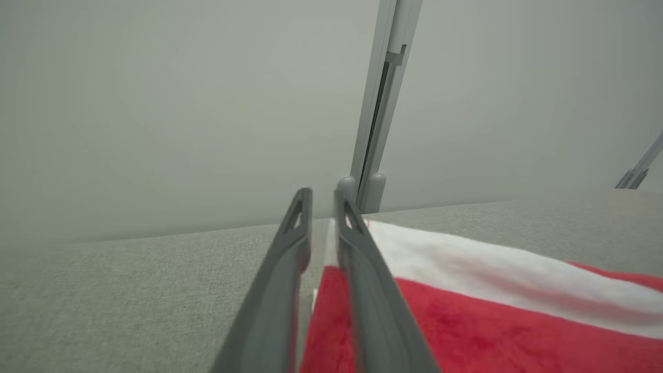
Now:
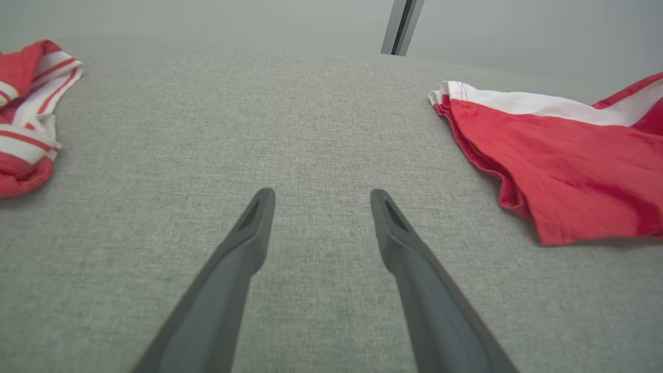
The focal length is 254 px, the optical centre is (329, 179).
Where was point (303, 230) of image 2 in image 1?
out of view
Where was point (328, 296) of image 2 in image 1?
out of view
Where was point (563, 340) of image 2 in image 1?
out of view
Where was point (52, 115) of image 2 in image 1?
out of view
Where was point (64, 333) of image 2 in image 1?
out of view
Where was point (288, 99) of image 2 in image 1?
out of view
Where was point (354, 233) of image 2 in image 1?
out of view
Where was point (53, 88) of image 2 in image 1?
out of view
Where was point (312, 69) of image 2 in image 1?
out of view
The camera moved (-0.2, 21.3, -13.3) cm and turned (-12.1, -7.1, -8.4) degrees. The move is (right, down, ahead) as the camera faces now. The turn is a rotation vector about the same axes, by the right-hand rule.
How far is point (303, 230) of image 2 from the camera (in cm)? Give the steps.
In image 1: out of view, so can't triangulate
Depth by eye ≈ 14.0 cm
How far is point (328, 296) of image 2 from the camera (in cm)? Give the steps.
In image 1: out of view, so can't triangulate
Depth by eye ≈ 12.0 cm
